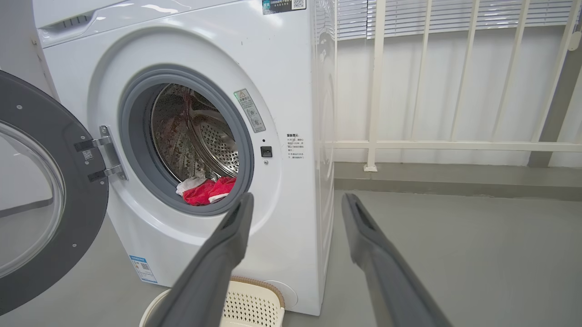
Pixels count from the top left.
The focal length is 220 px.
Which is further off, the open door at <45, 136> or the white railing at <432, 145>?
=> the white railing
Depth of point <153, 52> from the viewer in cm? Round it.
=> 41 centimeters
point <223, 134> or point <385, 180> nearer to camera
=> point <223, 134>
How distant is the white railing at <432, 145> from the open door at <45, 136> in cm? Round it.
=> 150 centimeters
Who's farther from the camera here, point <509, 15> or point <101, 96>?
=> point <509, 15>
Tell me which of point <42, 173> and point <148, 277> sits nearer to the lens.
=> point <42, 173>
